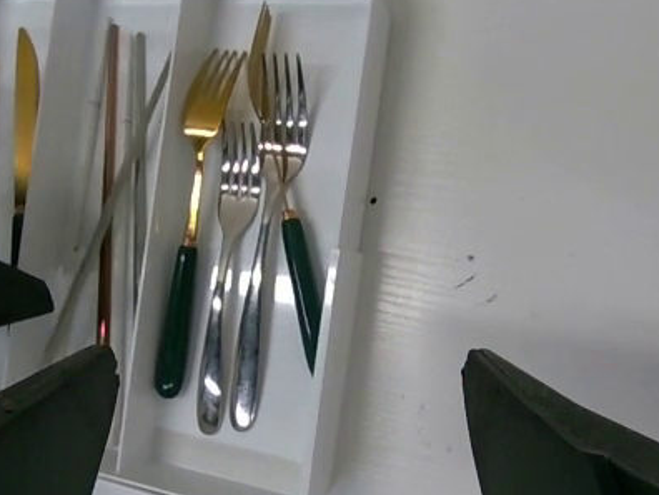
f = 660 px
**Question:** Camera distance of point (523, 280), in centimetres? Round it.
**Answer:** The depth is 31 centimetres.

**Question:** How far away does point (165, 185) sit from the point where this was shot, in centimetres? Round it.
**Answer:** Close to 34 centimetres.

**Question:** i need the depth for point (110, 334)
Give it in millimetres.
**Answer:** Its depth is about 366 millimetres.

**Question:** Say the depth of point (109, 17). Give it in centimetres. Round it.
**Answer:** 38 centimetres.

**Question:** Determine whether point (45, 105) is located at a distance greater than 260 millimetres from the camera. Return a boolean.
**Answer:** true

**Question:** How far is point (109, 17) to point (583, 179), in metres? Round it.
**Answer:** It's about 0.28 metres.

